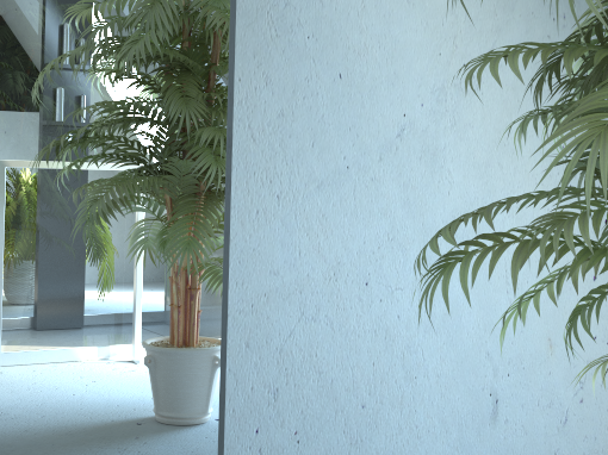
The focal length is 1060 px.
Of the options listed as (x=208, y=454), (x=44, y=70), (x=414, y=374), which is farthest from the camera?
(x=414, y=374)

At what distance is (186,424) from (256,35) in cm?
91

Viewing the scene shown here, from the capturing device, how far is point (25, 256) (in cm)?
223

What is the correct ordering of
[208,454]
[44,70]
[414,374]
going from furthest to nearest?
1. [414,374]
2. [208,454]
3. [44,70]

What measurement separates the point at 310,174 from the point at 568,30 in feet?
3.06

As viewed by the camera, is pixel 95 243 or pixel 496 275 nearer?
pixel 95 243

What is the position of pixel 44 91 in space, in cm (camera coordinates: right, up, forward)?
(-55, 29, 223)

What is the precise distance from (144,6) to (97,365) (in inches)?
31.3

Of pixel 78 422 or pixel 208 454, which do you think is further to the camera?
pixel 208 454

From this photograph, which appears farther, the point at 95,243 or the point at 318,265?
the point at 318,265

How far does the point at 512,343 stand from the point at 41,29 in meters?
1.50

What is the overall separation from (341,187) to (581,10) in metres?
0.94

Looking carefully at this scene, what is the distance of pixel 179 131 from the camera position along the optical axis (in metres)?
2.39

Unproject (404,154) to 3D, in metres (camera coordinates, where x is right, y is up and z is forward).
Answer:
(0.26, 0.19, 2.68)

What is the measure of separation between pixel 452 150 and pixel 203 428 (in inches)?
37.6

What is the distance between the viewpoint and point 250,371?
2496 millimetres

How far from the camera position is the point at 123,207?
2.33 meters

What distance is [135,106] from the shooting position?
233 centimetres

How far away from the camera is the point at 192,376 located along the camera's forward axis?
244 cm

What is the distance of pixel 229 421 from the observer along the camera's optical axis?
2.47 meters

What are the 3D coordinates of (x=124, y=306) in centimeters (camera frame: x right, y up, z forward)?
(-39, -17, 235)

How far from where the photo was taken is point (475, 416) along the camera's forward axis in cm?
284

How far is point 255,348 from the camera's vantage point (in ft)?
8.20
